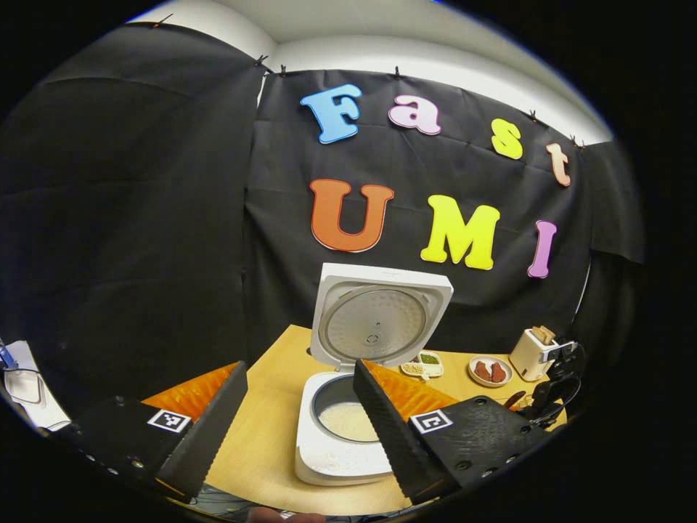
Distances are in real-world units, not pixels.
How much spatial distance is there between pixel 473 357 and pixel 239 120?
1.363m

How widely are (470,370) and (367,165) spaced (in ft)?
2.913

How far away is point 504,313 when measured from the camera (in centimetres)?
86.0

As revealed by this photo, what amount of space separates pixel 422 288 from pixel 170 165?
73.7 centimetres

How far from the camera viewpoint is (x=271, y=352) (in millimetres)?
604

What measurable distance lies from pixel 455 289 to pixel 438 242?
220 mm

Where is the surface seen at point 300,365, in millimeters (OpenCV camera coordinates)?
(-122, 328, 576)

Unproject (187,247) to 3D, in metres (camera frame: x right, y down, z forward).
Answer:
(-0.501, -0.054, 0.601)

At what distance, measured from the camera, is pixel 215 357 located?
74.6 centimetres

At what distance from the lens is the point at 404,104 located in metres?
0.743

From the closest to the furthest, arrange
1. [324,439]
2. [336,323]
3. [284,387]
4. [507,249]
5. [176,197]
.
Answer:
[324,439] → [336,323] → [284,387] → [176,197] → [507,249]

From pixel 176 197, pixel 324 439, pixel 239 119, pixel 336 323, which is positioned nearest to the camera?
pixel 324 439

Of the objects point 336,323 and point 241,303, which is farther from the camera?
point 241,303

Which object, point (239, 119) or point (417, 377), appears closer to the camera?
point (417, 377)

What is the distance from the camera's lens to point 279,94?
2.466 ft

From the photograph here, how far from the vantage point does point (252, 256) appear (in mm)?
864

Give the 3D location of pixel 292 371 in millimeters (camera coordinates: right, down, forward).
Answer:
(-139, 333, 539)

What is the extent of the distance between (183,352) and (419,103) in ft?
4.738

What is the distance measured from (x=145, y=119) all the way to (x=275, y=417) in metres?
0.924

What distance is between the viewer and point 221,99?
549mm

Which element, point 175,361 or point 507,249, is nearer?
point 175,361

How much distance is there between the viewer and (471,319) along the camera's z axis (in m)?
0.872

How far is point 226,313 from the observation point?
0.796 meters
